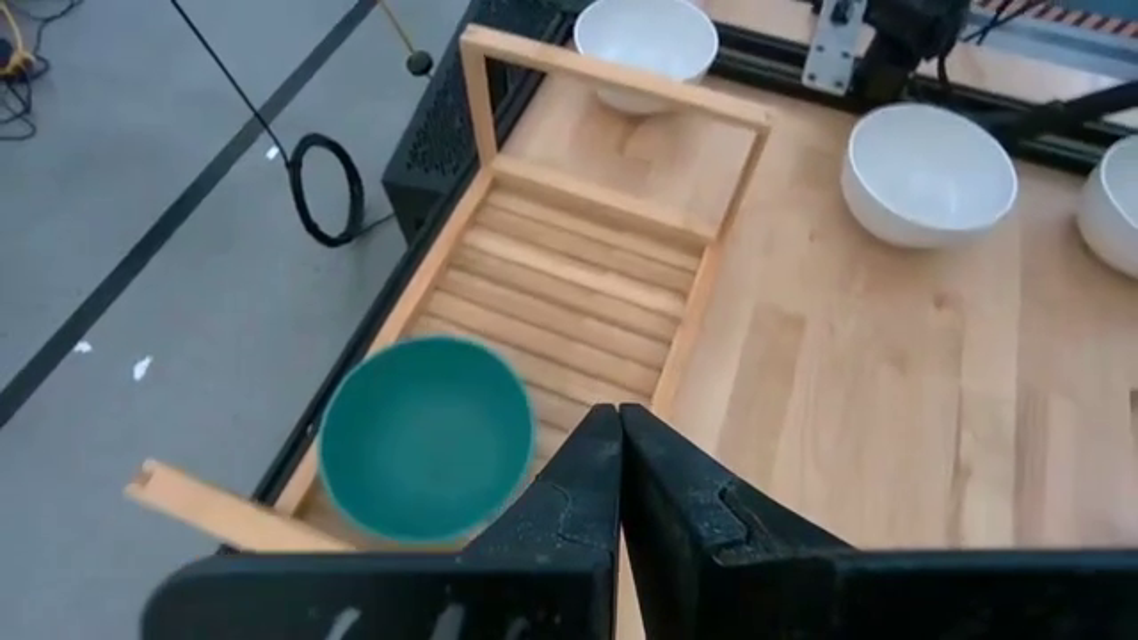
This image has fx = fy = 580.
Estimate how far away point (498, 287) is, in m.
0.537
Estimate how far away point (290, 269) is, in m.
1.515
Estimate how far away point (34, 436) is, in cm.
129.5
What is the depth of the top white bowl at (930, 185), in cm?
52.0
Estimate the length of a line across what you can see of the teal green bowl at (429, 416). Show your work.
Actual size ≈ 14.8 cm
Edge pixels: (320, 440), (532, 440)
Size in the image = 532 - 320 = 212 px
